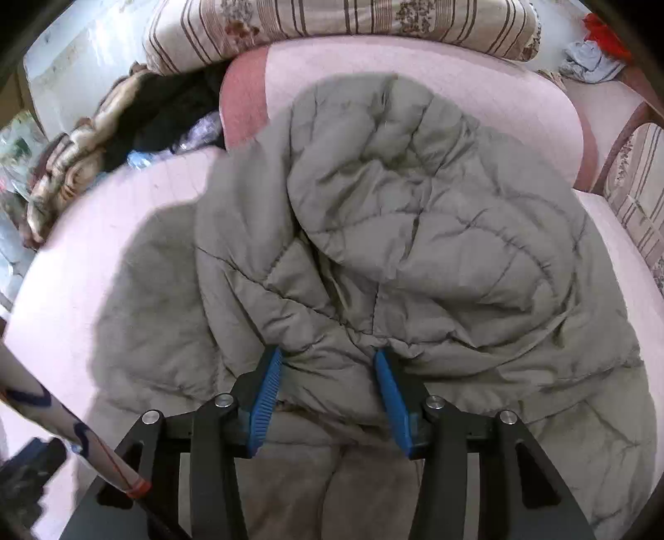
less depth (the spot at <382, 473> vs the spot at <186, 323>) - the spot at <382, 473>
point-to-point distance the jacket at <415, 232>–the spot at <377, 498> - 14.5 cm
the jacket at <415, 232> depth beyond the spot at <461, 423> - 6.8 cm
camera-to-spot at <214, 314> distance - 13.2 cm
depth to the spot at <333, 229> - 12.9 cm
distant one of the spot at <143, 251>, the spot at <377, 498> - the spot at <143, 251>
